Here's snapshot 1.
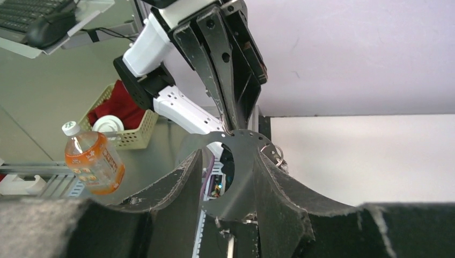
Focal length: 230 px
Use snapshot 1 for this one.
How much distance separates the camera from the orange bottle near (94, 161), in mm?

508 millimetres.

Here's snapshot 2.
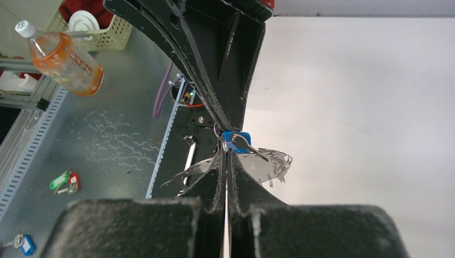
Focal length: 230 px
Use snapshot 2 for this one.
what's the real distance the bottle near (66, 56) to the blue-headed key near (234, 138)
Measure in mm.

540 millimetres.

